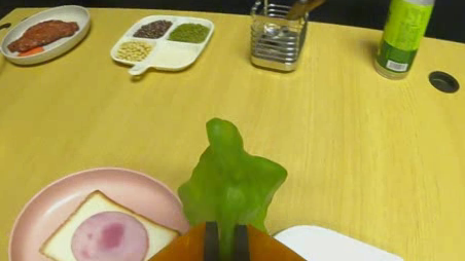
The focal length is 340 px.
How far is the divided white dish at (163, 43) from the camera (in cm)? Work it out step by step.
True size: about 17.1 cm
Edge pixels: (111, 49), (210, 38)
Size in the image = sqrt((210 - 111)^2 + (49 - 38)^2) = 100 px
Depth = focal length * true size / size in the image = 340 * 17.1 / 100 = 58.1 cm
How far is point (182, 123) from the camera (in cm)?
42.8
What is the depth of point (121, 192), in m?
0.326
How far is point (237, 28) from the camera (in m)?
0.610
